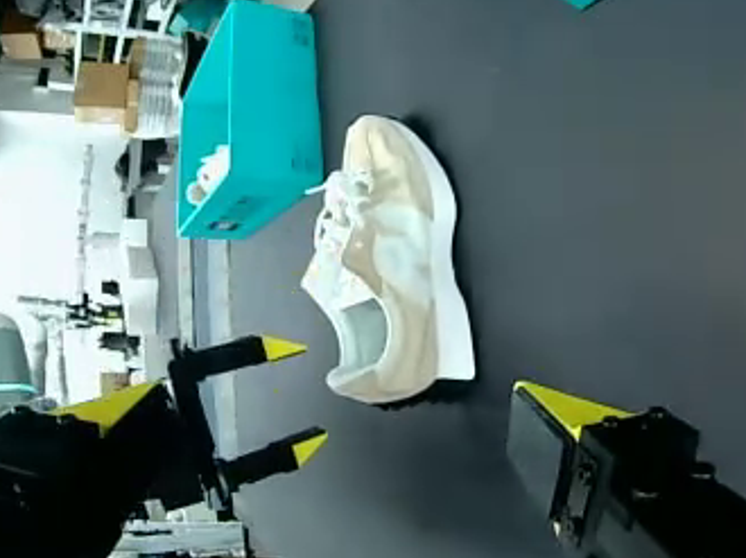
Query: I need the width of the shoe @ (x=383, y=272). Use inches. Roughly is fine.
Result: around 5 inches
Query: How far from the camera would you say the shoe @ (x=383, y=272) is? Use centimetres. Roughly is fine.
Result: around 39 centimetres
